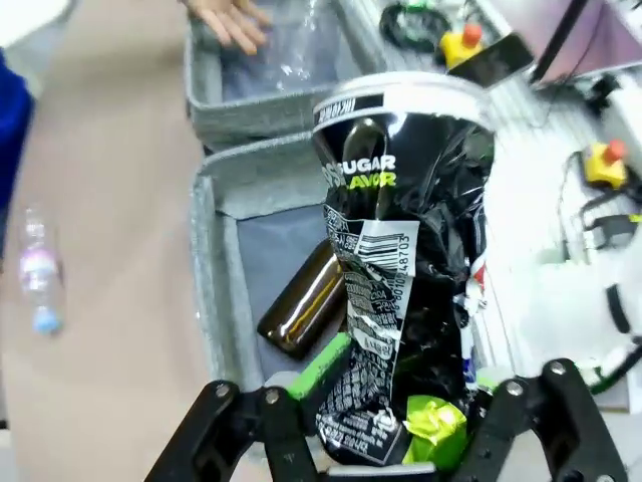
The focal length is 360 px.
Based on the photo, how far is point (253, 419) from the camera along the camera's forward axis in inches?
4.20

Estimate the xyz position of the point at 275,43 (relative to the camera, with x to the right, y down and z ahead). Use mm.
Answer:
(-71, -312, 498)

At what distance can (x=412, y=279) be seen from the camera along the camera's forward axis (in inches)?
4.09

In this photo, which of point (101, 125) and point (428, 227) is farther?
point (101, 125)

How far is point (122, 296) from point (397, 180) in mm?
388

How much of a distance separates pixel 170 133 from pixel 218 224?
0.592 ft

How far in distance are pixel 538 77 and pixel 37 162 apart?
85.8 cm

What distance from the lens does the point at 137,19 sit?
0.550 metres

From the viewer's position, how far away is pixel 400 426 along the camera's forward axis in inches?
4.13

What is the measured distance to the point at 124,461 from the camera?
1.048 feet

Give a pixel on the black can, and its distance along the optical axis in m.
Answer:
(401, 281), 0.105 m

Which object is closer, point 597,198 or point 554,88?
point 597,198

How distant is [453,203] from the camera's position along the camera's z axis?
9.9 centimetres

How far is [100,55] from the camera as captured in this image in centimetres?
51.9

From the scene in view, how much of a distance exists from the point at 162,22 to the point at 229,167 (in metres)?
0.431

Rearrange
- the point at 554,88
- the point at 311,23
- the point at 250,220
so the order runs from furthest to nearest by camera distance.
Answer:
1. the point at 554,88
2. the point at 311,23
3. the point at 250,220

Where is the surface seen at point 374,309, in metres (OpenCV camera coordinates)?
(0.017, 0.020, 0.111)

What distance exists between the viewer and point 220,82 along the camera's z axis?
0.463 meters
